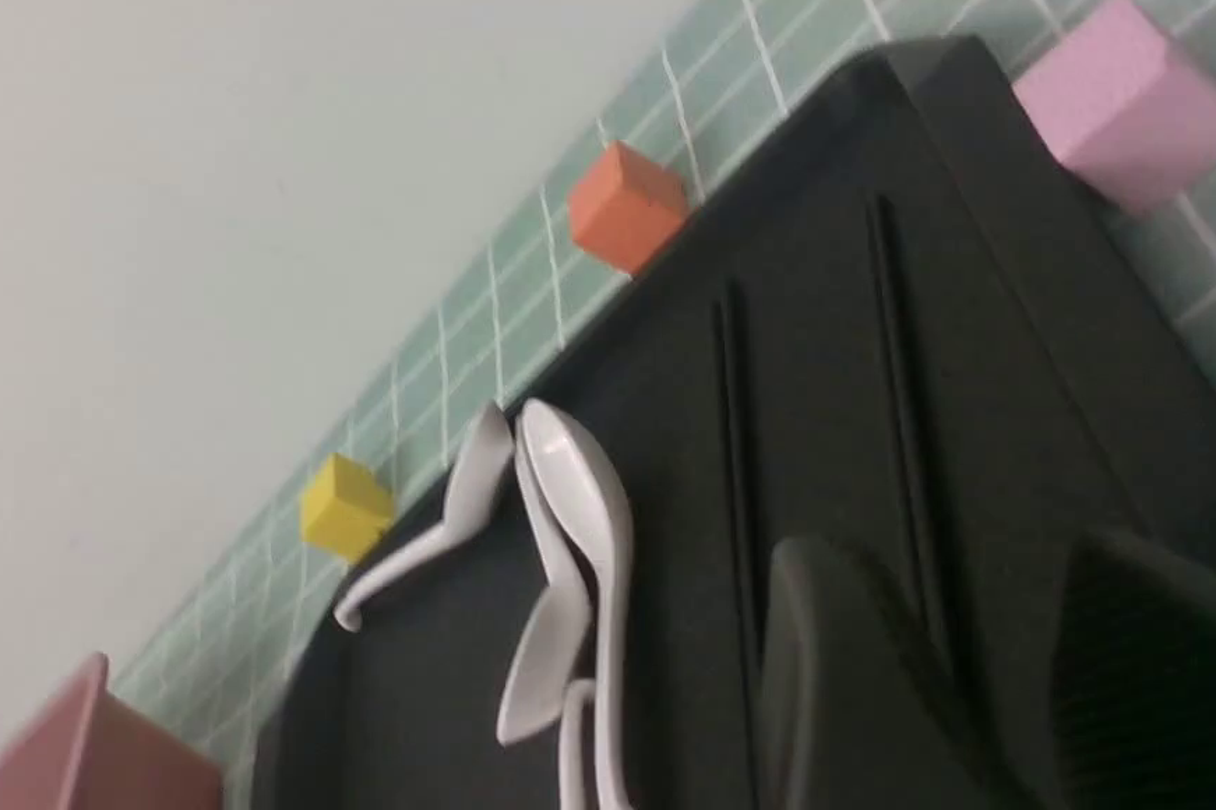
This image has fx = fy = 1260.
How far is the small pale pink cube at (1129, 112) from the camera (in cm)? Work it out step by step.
True span ≈ 4.6 cm
Edges: (1064, 39), (1191, 182)
Span in the image = √((1191 - 1064)² + (182 - 39)²) = 191 px
Depth = focal length · true span / span in the image = 1260 · 4.6 / 191 = 30.3 cm
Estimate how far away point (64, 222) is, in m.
0.672
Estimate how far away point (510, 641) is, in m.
0.481
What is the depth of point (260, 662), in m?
0.696
